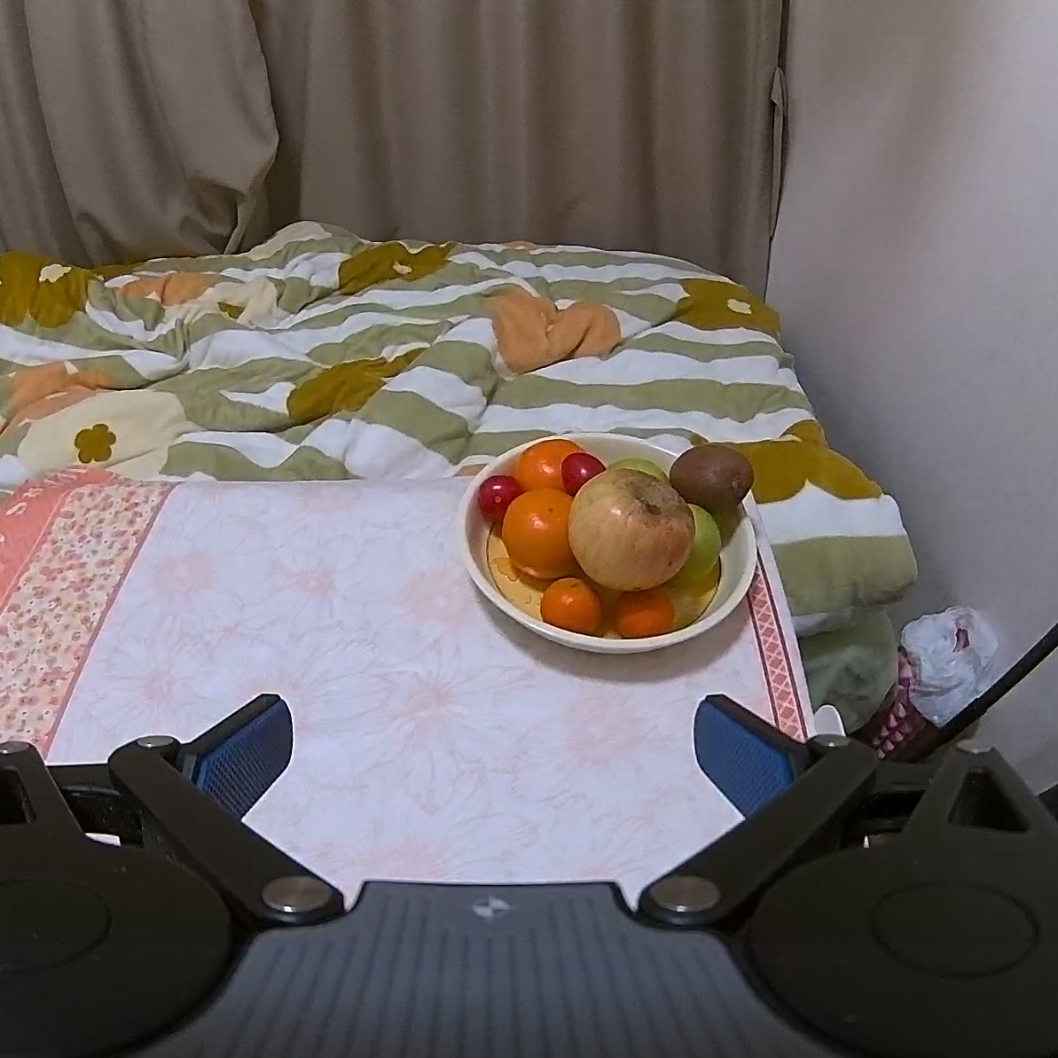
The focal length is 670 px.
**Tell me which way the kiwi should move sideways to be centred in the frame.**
left

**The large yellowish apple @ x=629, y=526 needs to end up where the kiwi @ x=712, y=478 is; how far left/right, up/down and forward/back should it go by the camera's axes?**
7.2 cm to the right; 3.4 cm up; 6.9 cm forward

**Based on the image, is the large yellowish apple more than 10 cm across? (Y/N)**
N

